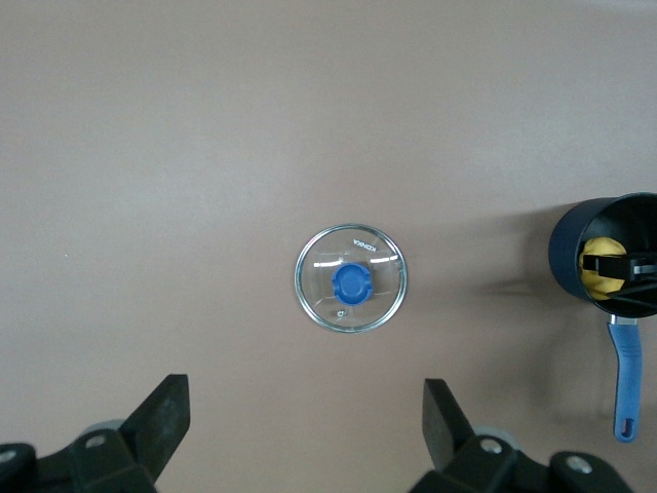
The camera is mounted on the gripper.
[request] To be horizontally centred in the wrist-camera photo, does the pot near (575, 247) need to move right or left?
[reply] Left
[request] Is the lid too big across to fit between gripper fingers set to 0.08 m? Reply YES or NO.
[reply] YES
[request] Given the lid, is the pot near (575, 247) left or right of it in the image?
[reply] Right
